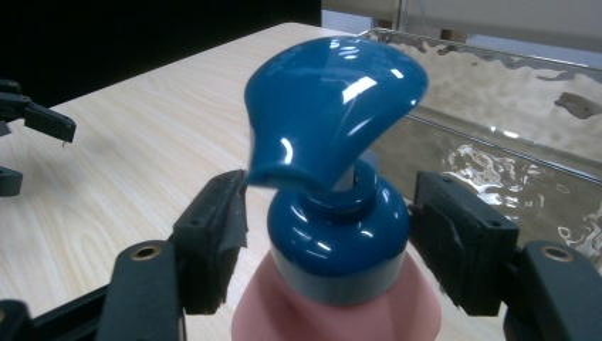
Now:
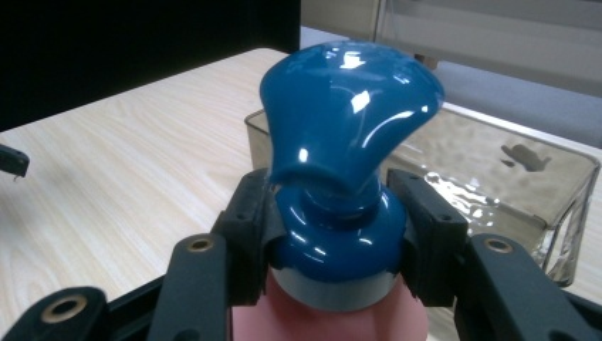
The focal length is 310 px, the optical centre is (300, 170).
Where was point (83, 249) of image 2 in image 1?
[128, 206]
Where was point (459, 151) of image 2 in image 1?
[511, 98]
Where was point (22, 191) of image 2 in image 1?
[68, 157]
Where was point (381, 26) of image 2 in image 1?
[405, 3]
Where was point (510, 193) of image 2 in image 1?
[572, 139]
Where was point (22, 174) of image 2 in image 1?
[69, 139]
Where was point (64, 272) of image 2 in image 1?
[113, 225]
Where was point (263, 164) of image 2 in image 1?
hidden
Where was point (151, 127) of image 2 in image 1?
[184, 98]
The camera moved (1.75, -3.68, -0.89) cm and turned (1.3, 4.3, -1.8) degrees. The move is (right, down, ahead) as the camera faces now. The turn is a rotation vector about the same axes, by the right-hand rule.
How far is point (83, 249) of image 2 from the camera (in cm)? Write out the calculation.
Match in image 1: (128, 206)
Lens distortion: small
Corrected for the turn = (128, 206) rotated by (-1.3, -4.3, 1.8) degrees = (94, 209)
Shift in y = 209 − 249 = -40 px
Pixels from centre = 209 − 170 = 39 px
Depth = (focal length × move down − pixels from centre × move ahead) / shift = (310 × (-3.68) − 39 × (-0.89)) / (-40) = (-1140.8 − (-34.71)) / (-40) = -1106.09 / (-40) = 27.7 cm
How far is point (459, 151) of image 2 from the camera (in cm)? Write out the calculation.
Match in image 1: (511, 98)
Lens distortion: small
Corrected for the turn = (511, 98) rotated by (-1.3, -4.3, 1.8) degrees = (480, 114)
Shift in y = 114 − 151 = -37 px
Pixels from centre = 114 − 170 = -56 px
Depth = (focal length × move down − pixels from centre × move ahead) / shift = (310 × (-3.68) − (-56) × (-0.89)) / (-37) = (-1140.8 − 49.84) / (-37) = -1190.64 / (-37) = 32.2 cm
